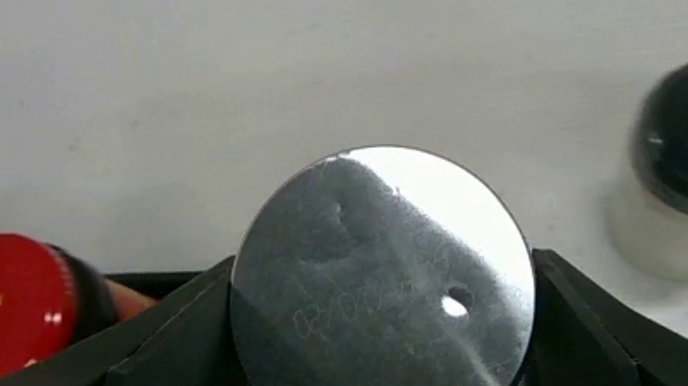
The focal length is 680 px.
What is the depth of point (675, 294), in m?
0.327
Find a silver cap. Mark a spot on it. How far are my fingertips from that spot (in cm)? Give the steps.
Where the fingertips would meet: at (392, 268), depth ≈ 14.9 cm
Silver cap: at (383, 295), depth ≈ 12.2 cm
Forward = object depth − fingertip depth = 12.2 − 14.9 = -2.7 cm
Right of the fingertips ≈ -0.1 cm
Down from the fingertips ≈ 0.1 cm
Distance = √(forward² + right² + down²) = √((-2.7)² + (-0.1)² + 0.1²) = 2.7 cm
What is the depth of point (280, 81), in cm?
41.6
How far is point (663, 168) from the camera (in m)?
0.242
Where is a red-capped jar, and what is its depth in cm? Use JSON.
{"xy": [9, 299], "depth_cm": 23.8}
